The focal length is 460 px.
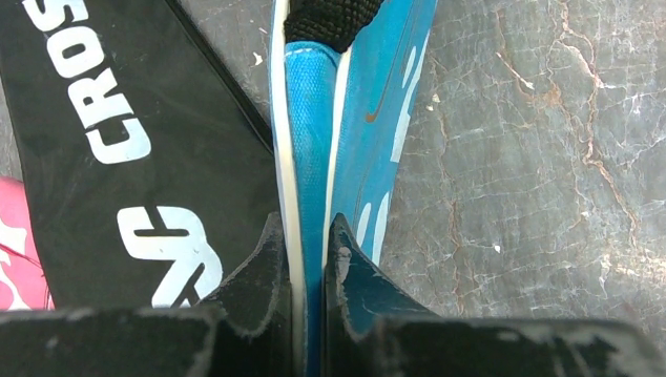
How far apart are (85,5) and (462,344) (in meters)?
0.436

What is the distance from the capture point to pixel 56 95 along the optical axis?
37.0 cm

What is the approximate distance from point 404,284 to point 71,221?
0.273 meters

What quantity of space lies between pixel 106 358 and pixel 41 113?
0.423 metres

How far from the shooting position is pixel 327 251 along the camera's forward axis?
11.0 centimetres

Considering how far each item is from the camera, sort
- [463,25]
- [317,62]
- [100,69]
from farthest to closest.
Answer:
[100,69] > [463,25] > [317,62]

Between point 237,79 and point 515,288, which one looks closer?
point 515,288

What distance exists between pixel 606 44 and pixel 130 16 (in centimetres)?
35.4

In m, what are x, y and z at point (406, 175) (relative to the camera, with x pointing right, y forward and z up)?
(0.052, 0.328, 0.009)

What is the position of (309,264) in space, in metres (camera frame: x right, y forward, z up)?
(-0.005, 0.103, -0.017)

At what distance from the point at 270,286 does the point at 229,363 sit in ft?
0.177

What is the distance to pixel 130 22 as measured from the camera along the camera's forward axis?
36.5cm

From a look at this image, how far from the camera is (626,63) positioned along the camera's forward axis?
279 millimetres

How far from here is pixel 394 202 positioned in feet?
1.089

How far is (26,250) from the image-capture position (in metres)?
0.389

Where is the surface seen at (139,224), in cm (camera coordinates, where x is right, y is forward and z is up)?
(-15.4, 35.7, -2.8)

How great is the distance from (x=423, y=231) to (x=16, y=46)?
0.380 metres

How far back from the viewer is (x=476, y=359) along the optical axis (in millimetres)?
33

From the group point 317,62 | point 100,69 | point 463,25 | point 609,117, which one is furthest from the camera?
point 100,69

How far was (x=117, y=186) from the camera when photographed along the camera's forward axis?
35.9 cm

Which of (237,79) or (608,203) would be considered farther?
(237,79)

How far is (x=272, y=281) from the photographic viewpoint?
0.090 metres

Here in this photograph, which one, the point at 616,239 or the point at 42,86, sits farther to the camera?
the point at 42,86
